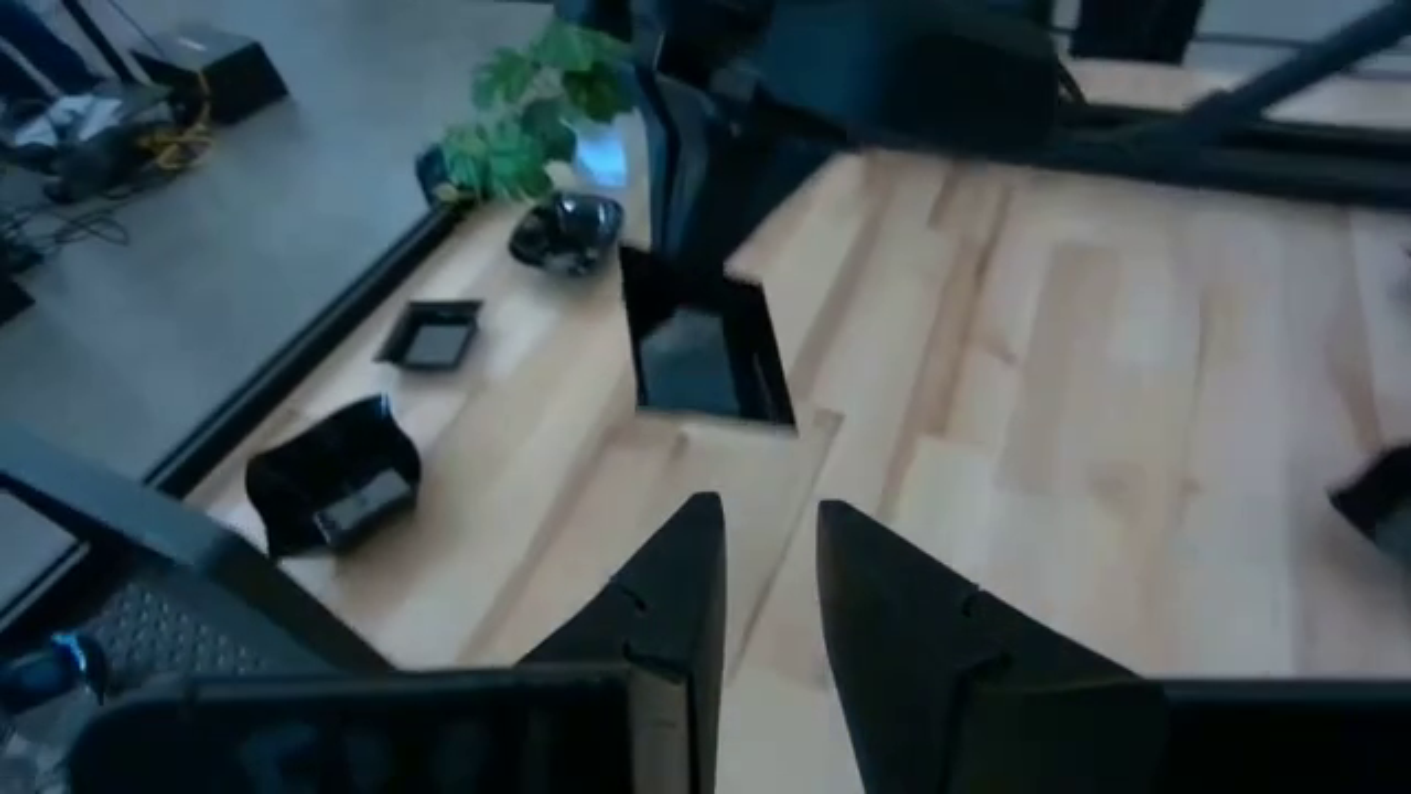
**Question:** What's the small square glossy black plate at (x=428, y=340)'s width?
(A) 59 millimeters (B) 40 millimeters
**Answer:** A

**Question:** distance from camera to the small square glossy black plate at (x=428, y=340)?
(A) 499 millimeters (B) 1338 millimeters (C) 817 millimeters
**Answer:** A

